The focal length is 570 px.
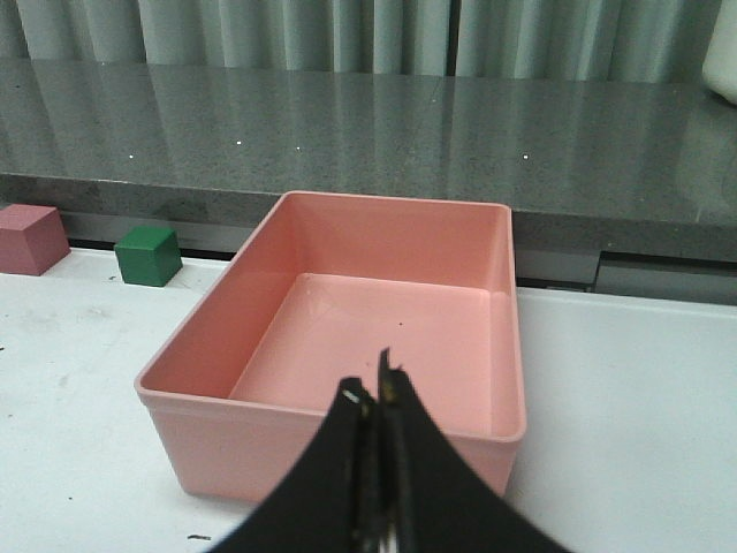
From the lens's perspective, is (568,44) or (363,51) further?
(363,51)

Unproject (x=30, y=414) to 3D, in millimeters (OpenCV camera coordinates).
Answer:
(-277, 125, 475)

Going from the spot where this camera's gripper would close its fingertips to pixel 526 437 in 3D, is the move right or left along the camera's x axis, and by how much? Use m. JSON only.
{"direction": "right", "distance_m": 0.124}

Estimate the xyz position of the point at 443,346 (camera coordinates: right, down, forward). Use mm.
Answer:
(75, 79, 540)

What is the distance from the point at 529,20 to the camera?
107.0 cm

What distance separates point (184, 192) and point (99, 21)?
0.824m

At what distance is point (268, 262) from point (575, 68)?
84.6 centimetres

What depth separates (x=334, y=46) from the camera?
117.2cm

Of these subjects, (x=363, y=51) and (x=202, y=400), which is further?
(x=363, y=51)

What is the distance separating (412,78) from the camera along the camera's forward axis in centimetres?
110.0

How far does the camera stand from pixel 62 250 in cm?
69.4

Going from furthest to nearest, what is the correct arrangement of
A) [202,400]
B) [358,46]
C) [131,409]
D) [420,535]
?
[358,46], [131,409], [202,400], [420,535]

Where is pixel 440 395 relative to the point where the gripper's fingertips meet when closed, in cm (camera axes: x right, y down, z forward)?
(6.1, 8.1, 36.7)

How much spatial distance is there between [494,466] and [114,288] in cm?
47.9

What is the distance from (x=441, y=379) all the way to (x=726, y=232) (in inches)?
12.56

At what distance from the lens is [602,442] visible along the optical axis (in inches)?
17.44

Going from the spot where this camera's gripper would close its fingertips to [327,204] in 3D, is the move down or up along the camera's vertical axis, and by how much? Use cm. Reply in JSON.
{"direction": "up", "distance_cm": 9.5}

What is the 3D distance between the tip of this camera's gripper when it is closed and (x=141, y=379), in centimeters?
28.4

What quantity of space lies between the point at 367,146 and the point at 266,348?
0.346 meters

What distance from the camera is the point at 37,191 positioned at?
0.687 m

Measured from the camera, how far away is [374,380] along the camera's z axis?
19.63 inches

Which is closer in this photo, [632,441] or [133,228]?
[632,441]

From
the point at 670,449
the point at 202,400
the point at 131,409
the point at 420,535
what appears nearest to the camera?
the point at 420,535

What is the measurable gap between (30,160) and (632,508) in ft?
2.463

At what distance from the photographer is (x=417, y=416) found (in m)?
0.094

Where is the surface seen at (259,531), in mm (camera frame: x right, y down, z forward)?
(-12, 31, 66)

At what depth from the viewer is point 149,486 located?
1.348ft
